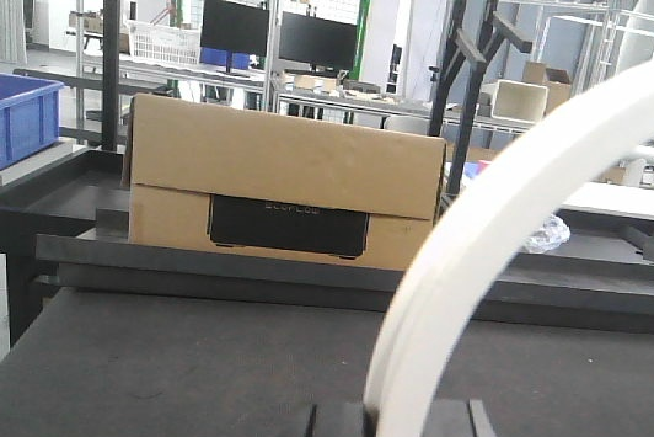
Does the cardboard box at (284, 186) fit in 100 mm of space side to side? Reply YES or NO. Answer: NO
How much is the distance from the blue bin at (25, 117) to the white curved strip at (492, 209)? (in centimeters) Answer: It comes to 161.6 cm.
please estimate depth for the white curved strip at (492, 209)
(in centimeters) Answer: Roughly 8.5 cm.
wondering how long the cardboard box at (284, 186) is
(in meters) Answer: Best guess, 0.452 m.
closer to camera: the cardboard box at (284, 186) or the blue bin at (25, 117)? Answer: the cardboard box
